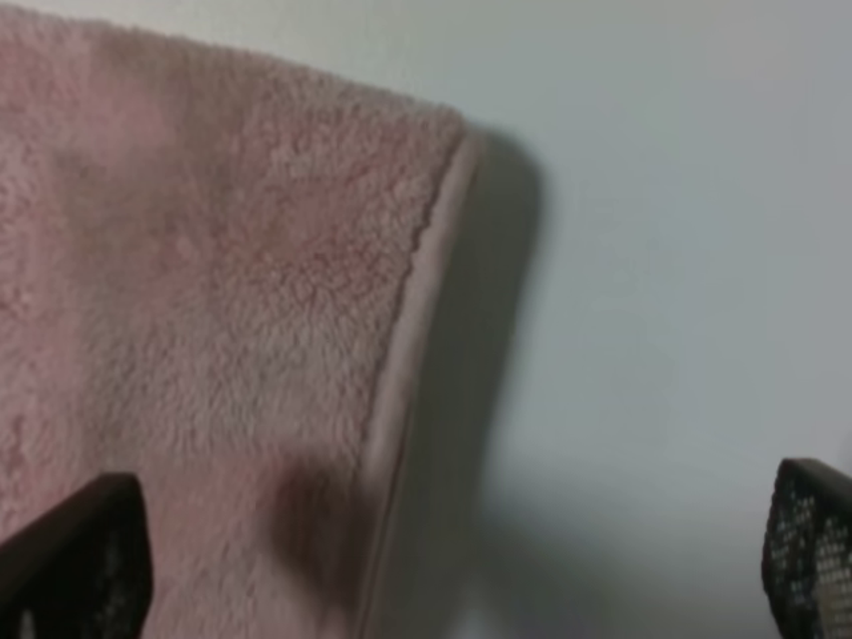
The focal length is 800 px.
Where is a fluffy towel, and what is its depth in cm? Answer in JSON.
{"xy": [229, 220], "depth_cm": 14.4}
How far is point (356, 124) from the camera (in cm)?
14.2
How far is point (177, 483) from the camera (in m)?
0.15
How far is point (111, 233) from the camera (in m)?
0.15
